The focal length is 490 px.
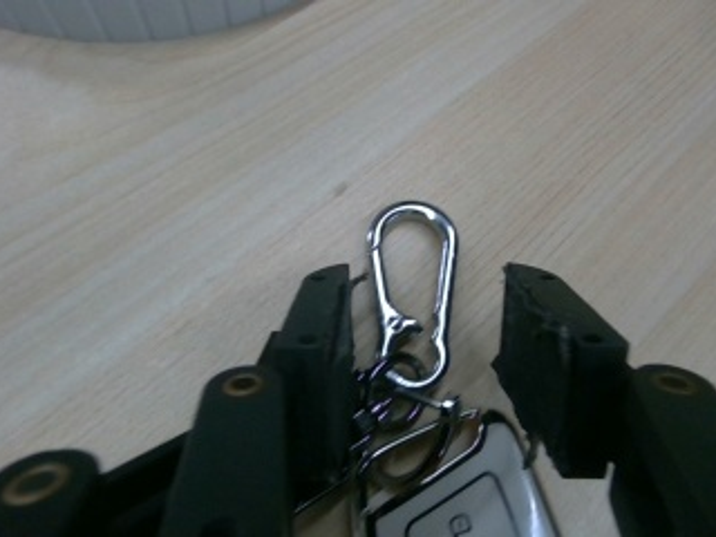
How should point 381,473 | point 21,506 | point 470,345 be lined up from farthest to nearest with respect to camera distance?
point 470,345 > point 381,473 > point 21,506

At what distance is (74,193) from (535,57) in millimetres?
125

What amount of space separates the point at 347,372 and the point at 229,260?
43mm

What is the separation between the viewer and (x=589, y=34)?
5.48 inches

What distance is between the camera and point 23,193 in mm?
113

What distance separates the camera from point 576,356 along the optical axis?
6.6 cm

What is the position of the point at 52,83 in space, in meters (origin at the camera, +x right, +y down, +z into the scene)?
(-0.073, -0.044, 0.121)

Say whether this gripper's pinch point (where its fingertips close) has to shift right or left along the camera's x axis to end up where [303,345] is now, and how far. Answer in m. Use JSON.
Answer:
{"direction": "left", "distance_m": 0.024}

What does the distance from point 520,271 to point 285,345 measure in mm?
48

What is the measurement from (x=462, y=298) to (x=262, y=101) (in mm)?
70

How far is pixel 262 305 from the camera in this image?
0.11 metres

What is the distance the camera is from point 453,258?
0.11 metres

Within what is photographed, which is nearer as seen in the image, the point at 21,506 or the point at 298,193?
the point at 21,506

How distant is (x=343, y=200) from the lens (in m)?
0.12

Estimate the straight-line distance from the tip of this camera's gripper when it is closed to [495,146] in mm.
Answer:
46

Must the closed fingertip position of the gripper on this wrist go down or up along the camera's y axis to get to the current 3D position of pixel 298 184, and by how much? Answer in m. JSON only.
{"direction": "up", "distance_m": 0.028}

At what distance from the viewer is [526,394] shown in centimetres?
8.1

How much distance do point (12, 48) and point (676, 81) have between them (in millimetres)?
179

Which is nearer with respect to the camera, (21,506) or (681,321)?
(21,506)

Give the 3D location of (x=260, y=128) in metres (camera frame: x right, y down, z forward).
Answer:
(-0.024, -0.035, 0.122)

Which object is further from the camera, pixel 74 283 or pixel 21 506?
pixel 74 283

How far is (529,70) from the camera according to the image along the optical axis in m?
0.13

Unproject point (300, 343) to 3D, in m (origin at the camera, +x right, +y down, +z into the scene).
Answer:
(-0.008, 0.010, 0.068)

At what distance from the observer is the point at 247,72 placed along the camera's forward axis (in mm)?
126

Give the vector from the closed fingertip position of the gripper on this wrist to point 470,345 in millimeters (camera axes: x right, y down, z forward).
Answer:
(9, 10, -3)

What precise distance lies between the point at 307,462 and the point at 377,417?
2.5cm

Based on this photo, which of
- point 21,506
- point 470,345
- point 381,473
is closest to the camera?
point 21,506
